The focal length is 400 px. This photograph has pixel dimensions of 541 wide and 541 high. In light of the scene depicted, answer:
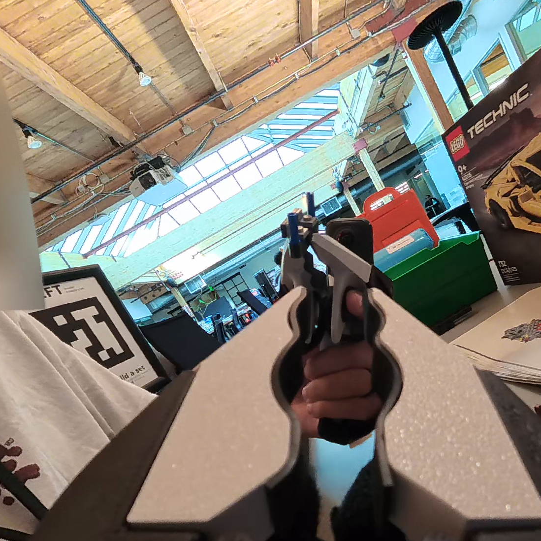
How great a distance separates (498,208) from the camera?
55.0 centimetres

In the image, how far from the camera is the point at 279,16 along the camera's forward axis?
15.627 ft

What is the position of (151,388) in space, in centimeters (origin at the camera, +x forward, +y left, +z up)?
(89.8, 25.2, -27.1)

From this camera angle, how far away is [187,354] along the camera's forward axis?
1617 mm

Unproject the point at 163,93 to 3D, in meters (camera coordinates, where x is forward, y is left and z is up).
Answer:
(5.027, 1.089, 1.844)

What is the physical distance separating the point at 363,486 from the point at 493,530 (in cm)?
23.9

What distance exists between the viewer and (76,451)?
0.377m

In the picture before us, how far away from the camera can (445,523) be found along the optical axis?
0.054 m

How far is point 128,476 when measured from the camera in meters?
0.071

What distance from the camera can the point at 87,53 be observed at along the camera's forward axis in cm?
410.5

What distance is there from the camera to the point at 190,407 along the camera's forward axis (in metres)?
0.085

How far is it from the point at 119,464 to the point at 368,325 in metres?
0.077

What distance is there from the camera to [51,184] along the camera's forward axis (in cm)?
544.5

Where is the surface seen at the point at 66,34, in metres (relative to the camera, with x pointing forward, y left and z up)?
(3.840, 1.529, 1.775)
